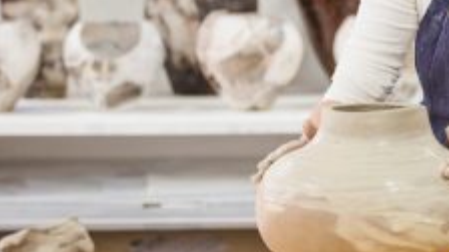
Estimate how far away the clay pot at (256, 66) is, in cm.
326.4
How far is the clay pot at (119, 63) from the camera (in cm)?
328.4
